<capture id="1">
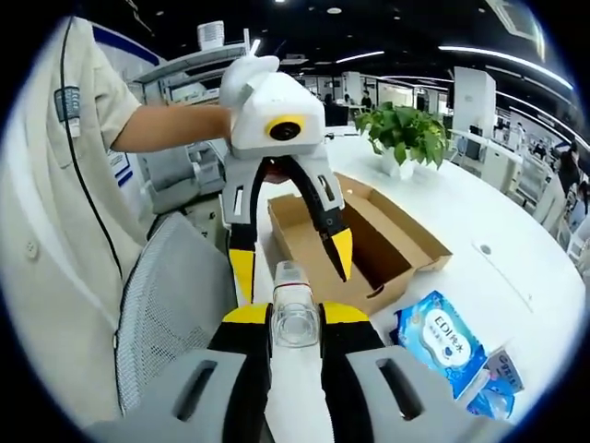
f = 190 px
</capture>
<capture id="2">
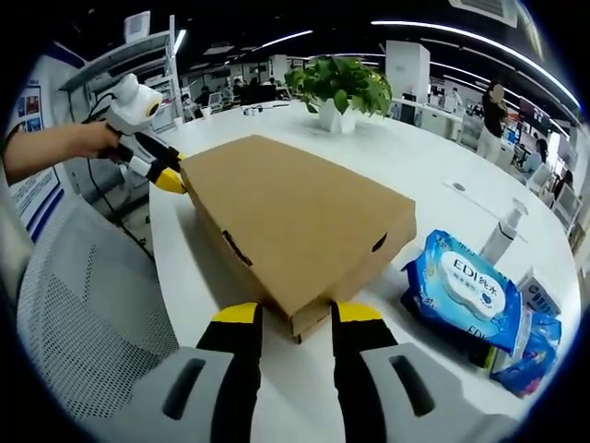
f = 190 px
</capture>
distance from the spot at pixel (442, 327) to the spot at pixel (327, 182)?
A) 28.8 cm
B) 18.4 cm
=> B
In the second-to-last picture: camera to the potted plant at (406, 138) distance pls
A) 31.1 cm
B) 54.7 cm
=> B
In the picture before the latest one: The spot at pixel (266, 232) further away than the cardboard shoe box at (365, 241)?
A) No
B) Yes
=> B
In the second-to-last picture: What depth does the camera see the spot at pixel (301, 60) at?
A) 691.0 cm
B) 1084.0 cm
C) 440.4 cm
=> C
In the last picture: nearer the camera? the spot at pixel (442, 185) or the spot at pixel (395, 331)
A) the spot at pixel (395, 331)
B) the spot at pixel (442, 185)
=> A
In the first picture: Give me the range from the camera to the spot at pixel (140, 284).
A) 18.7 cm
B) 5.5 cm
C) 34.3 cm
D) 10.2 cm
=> A
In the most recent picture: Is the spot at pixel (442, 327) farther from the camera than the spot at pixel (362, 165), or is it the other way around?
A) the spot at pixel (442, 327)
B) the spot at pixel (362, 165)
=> B
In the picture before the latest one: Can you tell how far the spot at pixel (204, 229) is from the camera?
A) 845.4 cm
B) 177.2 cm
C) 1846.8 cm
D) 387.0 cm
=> B
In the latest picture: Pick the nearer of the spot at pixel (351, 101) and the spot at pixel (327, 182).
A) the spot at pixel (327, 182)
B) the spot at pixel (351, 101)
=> A
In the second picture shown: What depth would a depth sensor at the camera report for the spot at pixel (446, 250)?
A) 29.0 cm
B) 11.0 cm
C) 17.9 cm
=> C
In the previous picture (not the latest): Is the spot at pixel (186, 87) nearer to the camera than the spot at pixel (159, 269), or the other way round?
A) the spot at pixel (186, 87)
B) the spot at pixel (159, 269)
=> B
